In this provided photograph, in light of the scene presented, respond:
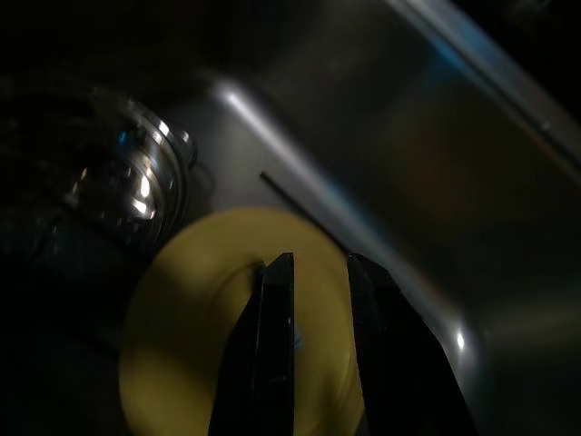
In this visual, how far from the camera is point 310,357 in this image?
244 mm

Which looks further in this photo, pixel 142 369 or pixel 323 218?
pixel 323 218

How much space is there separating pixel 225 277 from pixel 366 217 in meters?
0.17

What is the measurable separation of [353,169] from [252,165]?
0.10 metres

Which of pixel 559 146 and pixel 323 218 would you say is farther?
pixel 323 218

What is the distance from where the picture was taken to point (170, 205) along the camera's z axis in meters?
0.27

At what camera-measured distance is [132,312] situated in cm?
21.0

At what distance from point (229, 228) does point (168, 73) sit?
18.7 cm

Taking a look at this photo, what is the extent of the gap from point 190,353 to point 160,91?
0.810ft

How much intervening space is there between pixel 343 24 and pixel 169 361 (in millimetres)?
271

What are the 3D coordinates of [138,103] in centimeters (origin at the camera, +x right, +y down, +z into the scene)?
(-11.8, -8.1, 28.1)

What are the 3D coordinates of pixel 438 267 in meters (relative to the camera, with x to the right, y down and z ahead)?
(0.136, 0.056, 0.340)

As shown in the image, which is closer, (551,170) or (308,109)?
(551,170)

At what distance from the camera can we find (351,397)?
9.62 inches

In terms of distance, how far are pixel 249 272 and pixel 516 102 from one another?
0.21 m

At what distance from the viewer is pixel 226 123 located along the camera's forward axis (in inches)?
14.26

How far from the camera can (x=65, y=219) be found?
25.9 centimetres

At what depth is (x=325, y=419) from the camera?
0.752 feet

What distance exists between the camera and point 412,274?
346 mm

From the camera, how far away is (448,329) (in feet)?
1.09

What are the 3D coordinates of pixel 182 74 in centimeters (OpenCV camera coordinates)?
(-10.9, -13.2, 36.1)
